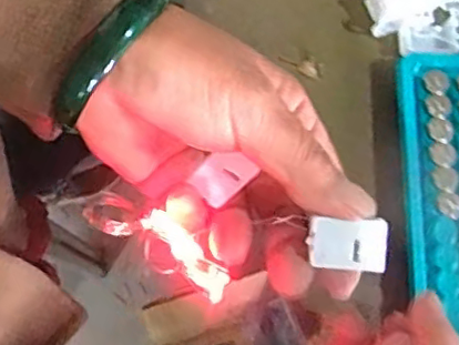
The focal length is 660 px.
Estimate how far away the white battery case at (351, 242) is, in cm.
24.3
